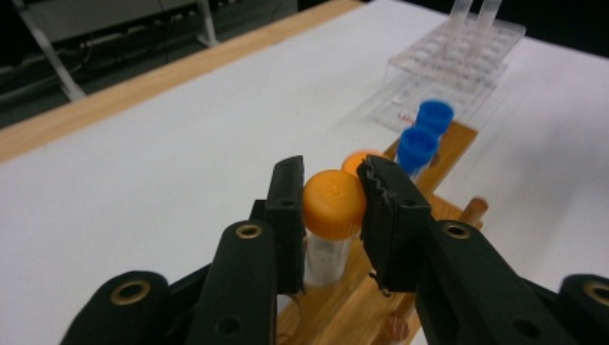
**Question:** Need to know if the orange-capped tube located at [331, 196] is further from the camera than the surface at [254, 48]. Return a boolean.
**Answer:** False

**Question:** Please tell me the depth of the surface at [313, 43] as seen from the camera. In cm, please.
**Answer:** 47 cm.

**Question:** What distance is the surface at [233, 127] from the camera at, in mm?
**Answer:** 333 mm.

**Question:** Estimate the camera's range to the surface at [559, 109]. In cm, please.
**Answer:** 35 cm.

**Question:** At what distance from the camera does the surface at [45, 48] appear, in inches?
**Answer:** 50 in.

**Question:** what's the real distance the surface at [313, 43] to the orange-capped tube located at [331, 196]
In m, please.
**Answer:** 0.44 m.

